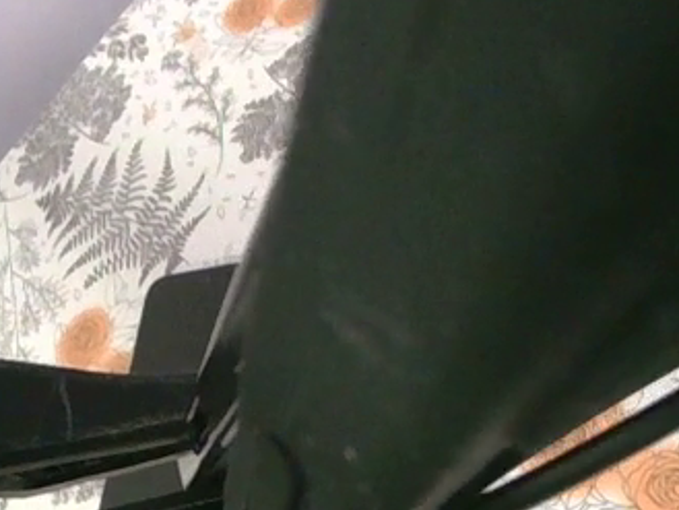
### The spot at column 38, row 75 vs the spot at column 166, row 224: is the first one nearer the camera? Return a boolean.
false

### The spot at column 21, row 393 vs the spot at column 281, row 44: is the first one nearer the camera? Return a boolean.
true

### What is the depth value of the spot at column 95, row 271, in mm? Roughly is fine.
531 mm

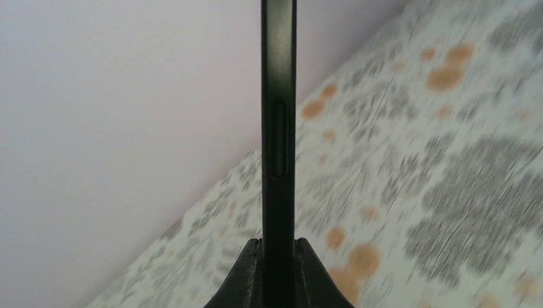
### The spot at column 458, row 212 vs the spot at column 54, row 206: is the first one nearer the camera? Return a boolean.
true

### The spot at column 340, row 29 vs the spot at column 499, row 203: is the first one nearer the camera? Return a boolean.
false

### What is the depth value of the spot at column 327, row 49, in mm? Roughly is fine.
443 mm

